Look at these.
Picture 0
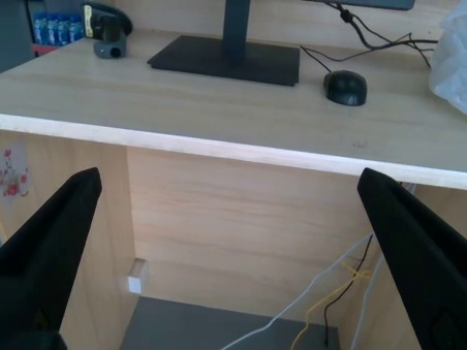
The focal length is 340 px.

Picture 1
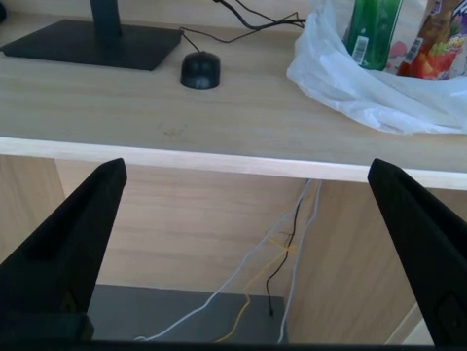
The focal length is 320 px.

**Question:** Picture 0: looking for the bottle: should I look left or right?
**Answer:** left

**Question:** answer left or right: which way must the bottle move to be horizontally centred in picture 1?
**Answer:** left

